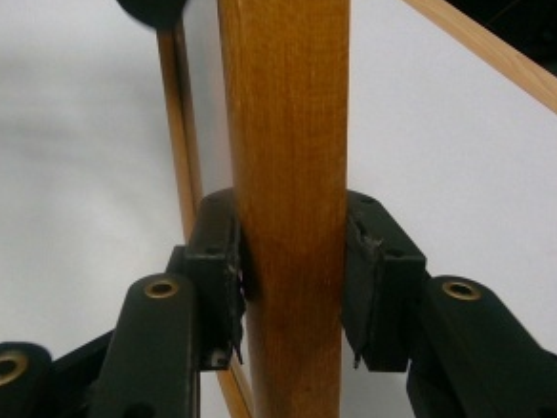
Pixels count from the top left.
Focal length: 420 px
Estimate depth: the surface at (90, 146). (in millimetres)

roughly 288 mm

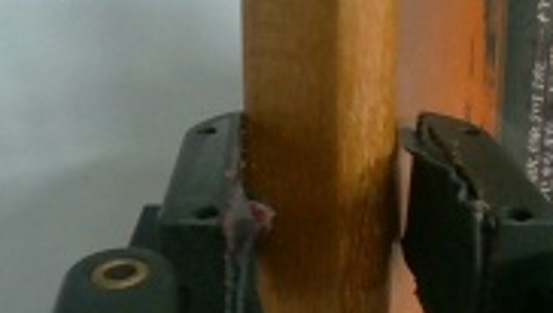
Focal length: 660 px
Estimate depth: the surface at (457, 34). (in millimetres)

roughly 128 mm

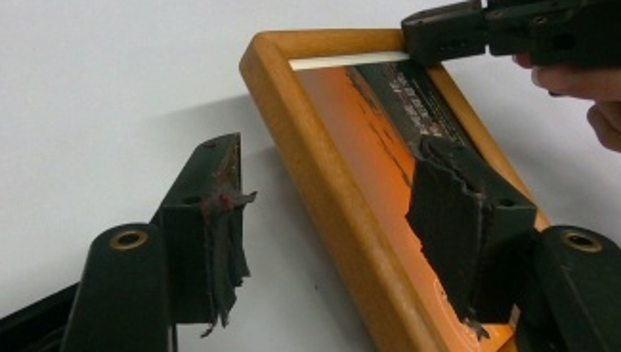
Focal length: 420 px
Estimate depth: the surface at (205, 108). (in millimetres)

roughly 237 mm

